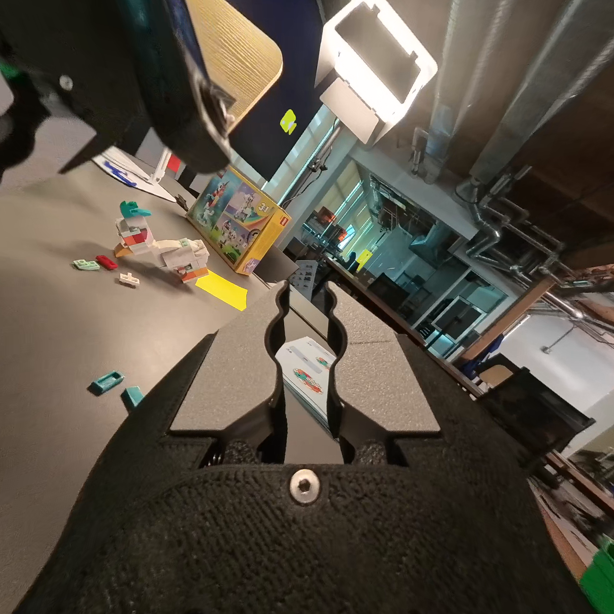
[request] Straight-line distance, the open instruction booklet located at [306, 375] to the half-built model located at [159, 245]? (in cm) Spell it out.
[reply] twenty-three centimetres
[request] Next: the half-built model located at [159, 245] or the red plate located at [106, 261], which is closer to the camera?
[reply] the red plate
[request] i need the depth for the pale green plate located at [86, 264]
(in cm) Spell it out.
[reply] twenty-two centimetres
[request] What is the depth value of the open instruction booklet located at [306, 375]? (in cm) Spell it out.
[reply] thirty-three centimetres
